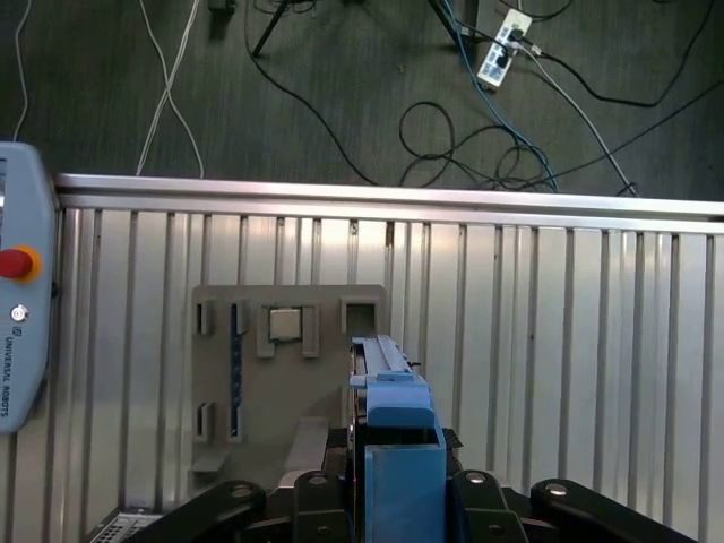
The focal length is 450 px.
Say the depth of the spot at pixel <680, 343>.
(A) 0.73 meters (B) 0.49 meters
(B)

Depth reading at the spot at pixel <106, 421>?
(A) 2.41 meters (B) 1.41 meters (C) 0.48 meters (D) 0.83 meters
(C)

From the viewpoint of this shot, is the spot at pixel <60, 437> under 1 meter away?
(A) No (B) Yes
(B)

How far does the spot at pixel <386, 394> lie from the point of view of this shot?
(A) 0.13 meters (B) 0.19 meters
(A)

please estimate depth for the spot at pixel <156, 463>
(A) 0.13 meters (B) 0.48 meters (C) 0.25 meters (D) 0.07 meters
(B)

At what distance from the camera does the spot at pixel <123, 70> appear?
(A) 2.13 meters (B) 0.54 meters (C) 1.34 meters (D) 0.85 meters
(C)

How far apart are the spot at pixel <156, 463> and the spot at pixel <386, 394> in real space, point to point?
(A) 0.85 meters (B) 0.45 meters
(B)

The spot at pixel <625, 152> — depth?
(A) 2.33 meters (B) 1.36 meters
(B)

